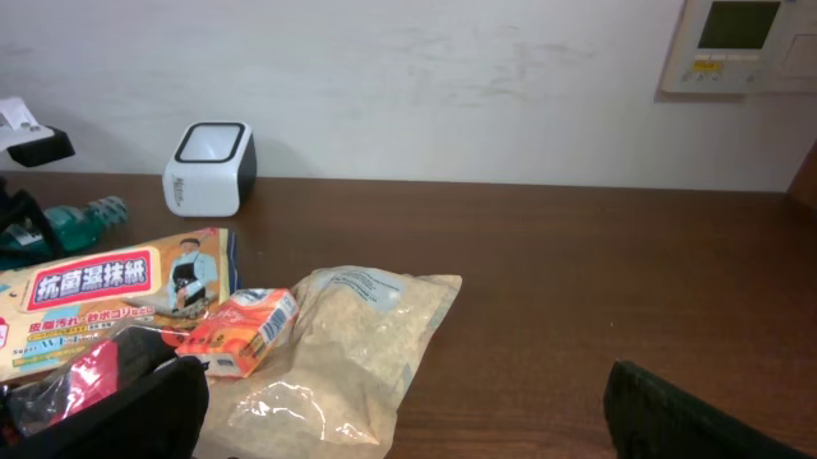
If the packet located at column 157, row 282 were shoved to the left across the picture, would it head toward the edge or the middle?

the edge

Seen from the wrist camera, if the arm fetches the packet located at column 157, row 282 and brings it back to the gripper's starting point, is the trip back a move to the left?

no

